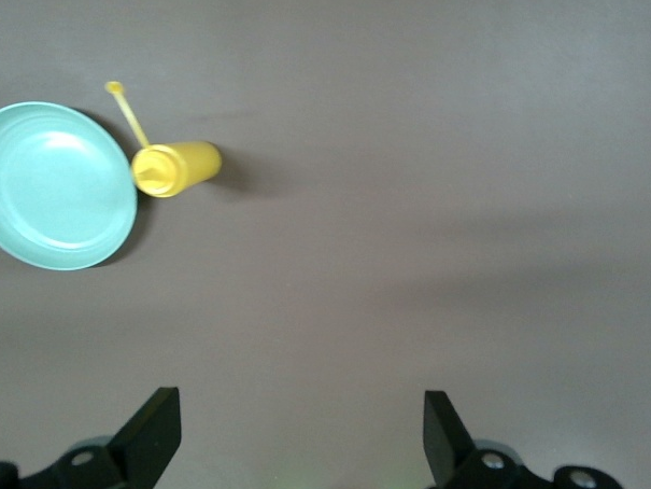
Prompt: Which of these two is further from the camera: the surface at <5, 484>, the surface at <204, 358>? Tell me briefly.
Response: The more distant is the surface at <204, 358>.

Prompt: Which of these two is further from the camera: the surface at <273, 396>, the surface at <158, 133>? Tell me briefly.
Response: The more distant is the surface at <273, 396>.

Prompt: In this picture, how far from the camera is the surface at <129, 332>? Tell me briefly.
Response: It's roughly 570 mm from the lens.

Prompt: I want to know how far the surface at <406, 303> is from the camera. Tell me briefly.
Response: It's roughly 557 mm from the lens.

